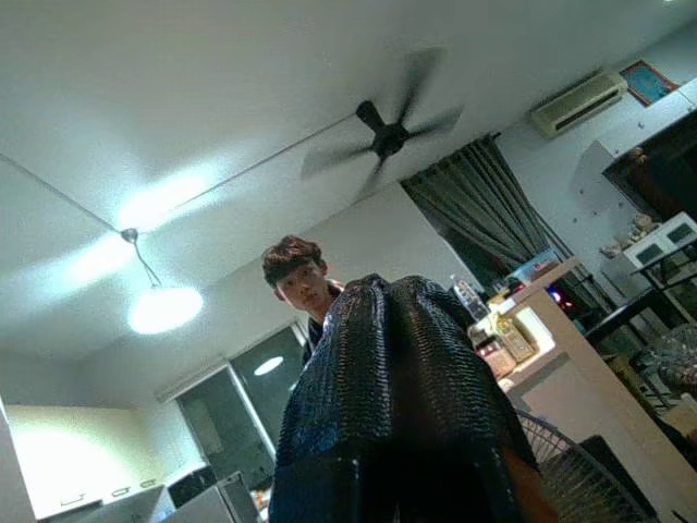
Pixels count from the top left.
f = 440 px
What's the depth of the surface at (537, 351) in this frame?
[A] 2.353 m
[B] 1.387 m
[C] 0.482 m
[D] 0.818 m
B
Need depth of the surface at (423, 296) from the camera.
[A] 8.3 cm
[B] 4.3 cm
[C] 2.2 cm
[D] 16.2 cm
A
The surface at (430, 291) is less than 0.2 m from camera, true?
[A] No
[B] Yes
B
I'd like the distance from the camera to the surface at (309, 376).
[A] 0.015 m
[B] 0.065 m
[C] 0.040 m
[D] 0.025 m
B
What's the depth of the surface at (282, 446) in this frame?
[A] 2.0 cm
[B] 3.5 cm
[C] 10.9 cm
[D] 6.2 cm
D
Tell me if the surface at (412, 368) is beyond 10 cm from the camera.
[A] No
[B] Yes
A
